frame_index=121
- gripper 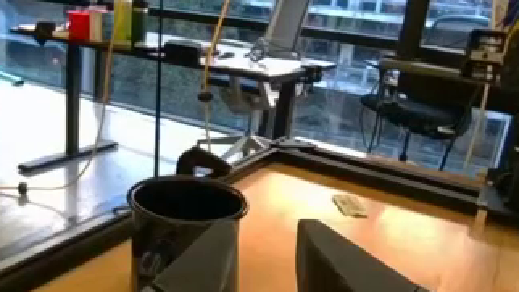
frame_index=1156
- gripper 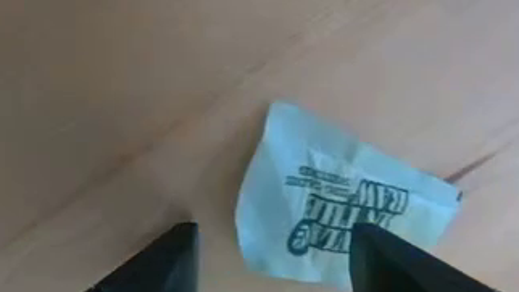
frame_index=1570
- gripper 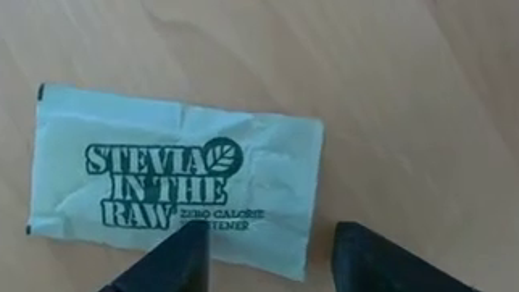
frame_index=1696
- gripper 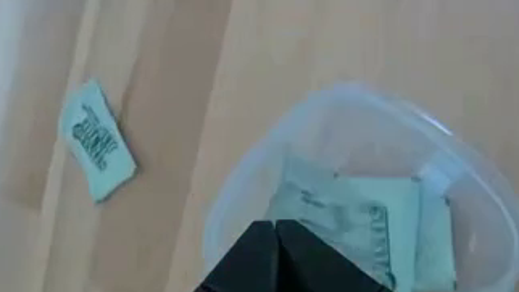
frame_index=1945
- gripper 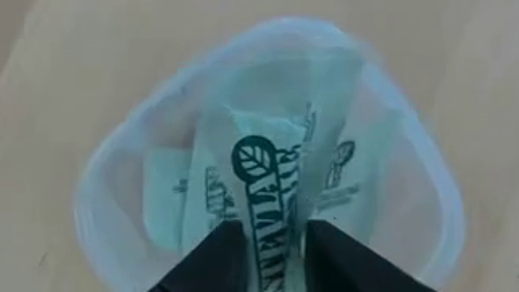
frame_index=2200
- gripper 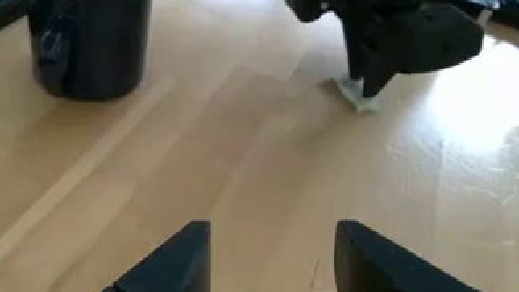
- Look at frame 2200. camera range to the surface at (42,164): 0.33 m
